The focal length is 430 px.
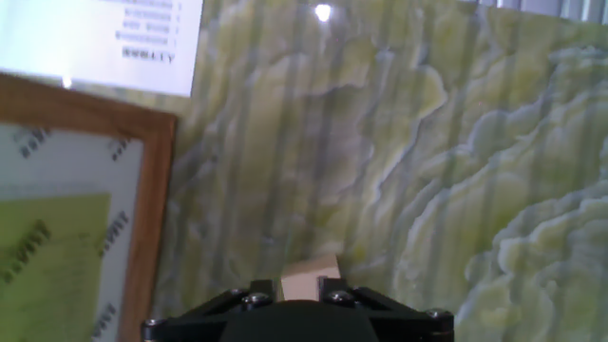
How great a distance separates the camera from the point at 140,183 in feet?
1.231

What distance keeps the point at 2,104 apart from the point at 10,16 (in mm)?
230

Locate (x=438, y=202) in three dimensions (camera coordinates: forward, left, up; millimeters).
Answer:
(399, -122, -33)

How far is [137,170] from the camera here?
0.372m

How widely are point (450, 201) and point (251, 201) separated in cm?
18.6

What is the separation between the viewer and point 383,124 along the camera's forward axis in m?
0.400

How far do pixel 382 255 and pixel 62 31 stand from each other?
1.205ft

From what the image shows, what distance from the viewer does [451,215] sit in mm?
399

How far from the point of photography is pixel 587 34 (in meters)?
0.395

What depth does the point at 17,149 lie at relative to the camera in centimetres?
25.8

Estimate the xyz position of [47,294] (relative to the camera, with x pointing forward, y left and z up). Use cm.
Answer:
(29.3, 17.6, -8.6)

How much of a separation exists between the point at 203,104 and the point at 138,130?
0.069 meters

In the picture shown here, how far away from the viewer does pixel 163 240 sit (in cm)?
40.6

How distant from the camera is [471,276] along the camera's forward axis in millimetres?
399

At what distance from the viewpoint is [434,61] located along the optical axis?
0.399 m

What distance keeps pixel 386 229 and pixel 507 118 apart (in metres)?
0.152

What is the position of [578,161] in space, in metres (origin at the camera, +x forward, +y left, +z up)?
(0.396, -0.249, 0.006)

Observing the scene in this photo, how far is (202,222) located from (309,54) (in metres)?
0.187
